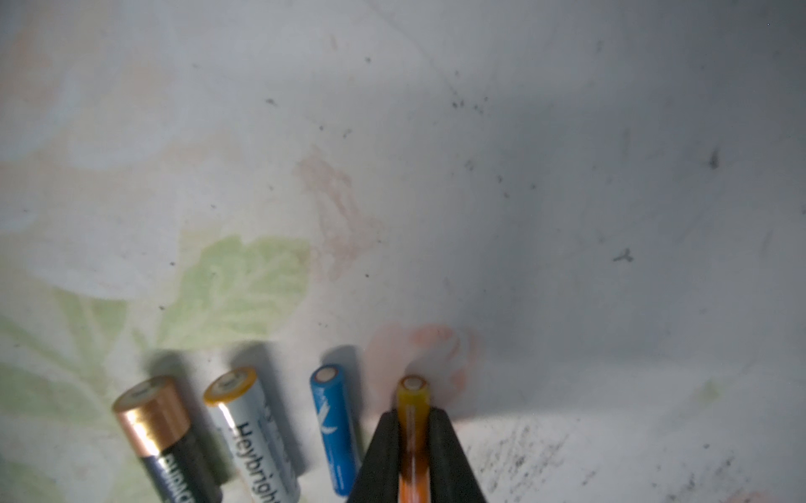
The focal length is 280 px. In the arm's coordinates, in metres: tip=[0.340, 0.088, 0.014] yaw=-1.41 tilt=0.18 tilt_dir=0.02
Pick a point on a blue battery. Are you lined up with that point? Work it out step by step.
Blue battery: pixel (328, 388)
Going straight down, the gripper lands at: (406, 419)
Gap right in the picture ≈ -0.024 m
Gap up in the picture ≈ 0.017 m
Picture right, in the arm's axes = (cos(yaw), sin(yaw)) = (cos(-1.41), sin(-1.41)) = (0.160, -0.987)
Picture up, in the arm's axes = (-sin(yaw), cos(yaw)) = (0.987, 0.160)
Move = gap right · picture right + gap up · picture up = -0.024 · (0.160, -0.987) + 0.017 · (0.987, 0.160) = (0.013, 0.026) m
Goal = tip + move = (0.340, 0.088) + (0.013, 0.026) = (0.353, 0.114) m
Length of the move = √(0.013² + 0.026²) = 0.029 m
Lined up (within 0.02 m)? 0.029 ≥ 0.02, so no
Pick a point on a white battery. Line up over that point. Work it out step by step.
White battery: pixel (236, 404)
Going straight down, the gripper lands at: (406, 419)
Gap right in the picture ≈ -0.048 m
Gap up in the picture ≈ 0.015 m
Picture right, in the arm's axes = (cos(yaw), sin(yaw)) = (cos(-1.41), sin(-1.41)) = (0.160, -0.987)
Picture up, in the arm's axes = (-sin(yaw), cos(yaw)) = (0.987, 0.160)
Move = gap right · picture right + gap up · picture up = -0.048 · (0.160, -0.987) + 0.015 · (0.987, 0.160) = (0.007, 0.050) m
Goal = tip + move = (0.340, 0.088) + (0.007, 0.050) = (0.347, 0.138) m
Length of the move = √(0.007² + 0.050²) = 0.050 m
Lined up before the move (within 0.02 m)? 0.050 ≥ 0.02, so no
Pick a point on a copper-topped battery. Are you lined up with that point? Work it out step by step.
Copper-topped battery: pixel (149, 411)
Going straight down, the gripper lands at: (406, 419)
Gap right in the picture ≈ -0.074 m
Gap up in the picture ≈ 0.012 m
Picture right, in the arm's axes = (cos(yaw), sin(yaw)) = (cos(-1.41), sin(-1.41)) = (0.160, -0.987)
Picture up, in the arm's axes = (-sin(yaw), cos(yaw)) = (0.987, 0.160)
Move = gap right · picture right + gap up · picture up = -0.074 · (0.160, -0.987) + 0.012 · (0.987, 0.160) = (0.000, 0.075) m
Goal = tip + move = (0.340, 0.088) + (0.000, 0.075) = (0.340, 0.163) m
Length of the move = √(0.000² + 0.075²) = 0.075 m
Lined up (within 0.02 m)? 0.075 ≥ 0.02, so no
